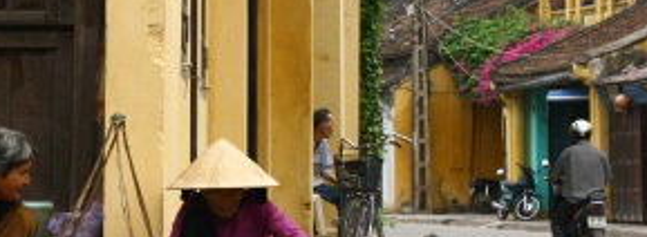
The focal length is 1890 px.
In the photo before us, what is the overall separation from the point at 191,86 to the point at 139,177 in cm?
163

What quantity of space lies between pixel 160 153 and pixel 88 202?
38cm

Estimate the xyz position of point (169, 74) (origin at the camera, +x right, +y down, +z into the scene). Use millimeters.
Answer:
(-672, -190, 8225)

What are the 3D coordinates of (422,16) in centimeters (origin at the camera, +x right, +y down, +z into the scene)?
(219, -227, 4231)

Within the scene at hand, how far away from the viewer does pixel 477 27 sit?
46906mm

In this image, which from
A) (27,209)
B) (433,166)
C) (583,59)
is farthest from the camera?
(433,166)

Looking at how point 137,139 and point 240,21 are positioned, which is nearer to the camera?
point 137,139

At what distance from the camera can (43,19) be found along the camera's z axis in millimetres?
9194

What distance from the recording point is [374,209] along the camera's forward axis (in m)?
15.4

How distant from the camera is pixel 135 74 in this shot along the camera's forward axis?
26.8 feet

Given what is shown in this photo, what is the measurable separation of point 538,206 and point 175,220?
33018 mm

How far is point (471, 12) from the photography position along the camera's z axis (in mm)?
49668

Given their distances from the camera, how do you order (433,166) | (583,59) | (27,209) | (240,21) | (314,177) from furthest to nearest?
(433,166)
(583,59)
(314,177)
(240,21)
(27,209)

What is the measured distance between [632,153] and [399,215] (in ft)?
32.5

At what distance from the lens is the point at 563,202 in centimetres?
1951

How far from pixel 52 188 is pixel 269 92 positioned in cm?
604

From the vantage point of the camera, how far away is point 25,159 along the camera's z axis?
779cm

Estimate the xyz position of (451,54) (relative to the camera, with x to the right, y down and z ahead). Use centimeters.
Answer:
(317, -159, 4734)

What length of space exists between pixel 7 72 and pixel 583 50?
31.2m

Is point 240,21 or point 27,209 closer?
point 27,209

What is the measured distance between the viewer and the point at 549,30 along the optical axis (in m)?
45.4

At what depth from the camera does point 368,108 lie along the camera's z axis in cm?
2281

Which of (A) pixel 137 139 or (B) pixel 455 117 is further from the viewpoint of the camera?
(B) pixel 455 117
